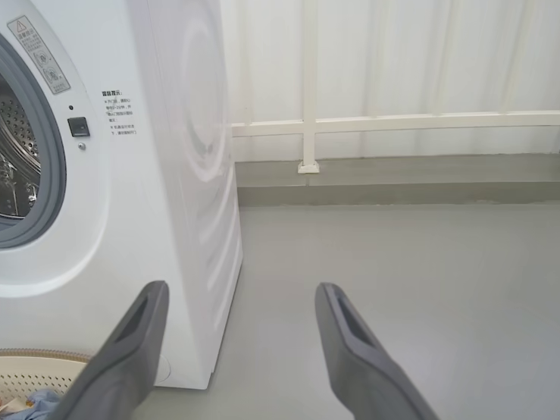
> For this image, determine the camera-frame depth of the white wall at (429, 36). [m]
About 1.23 meters.
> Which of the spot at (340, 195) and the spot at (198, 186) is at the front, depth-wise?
The spot at (198, 186).
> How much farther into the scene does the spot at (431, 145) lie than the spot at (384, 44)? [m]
About 0.22 meters.
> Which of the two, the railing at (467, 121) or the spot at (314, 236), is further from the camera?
The railing at (467, 121).
